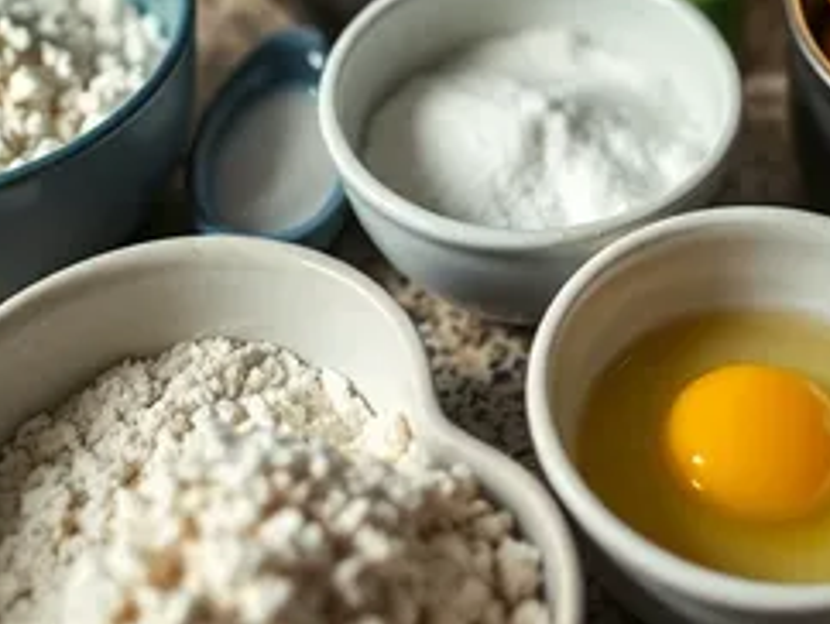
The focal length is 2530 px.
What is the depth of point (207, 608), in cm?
55.6
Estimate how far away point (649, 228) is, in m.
0.636
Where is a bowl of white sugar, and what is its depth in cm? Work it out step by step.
Location: (523, 121)
Edges: (337, 166), (735, 70)
Size in pixels = √((735 − 337)² + (166 − 70)²) = 409 px
Real size ≈ 11.2 cm
Distance = focal length × real size / size in pixels = 2530 × 11.2 / 409 = 69.3 cm
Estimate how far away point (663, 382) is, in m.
0.641
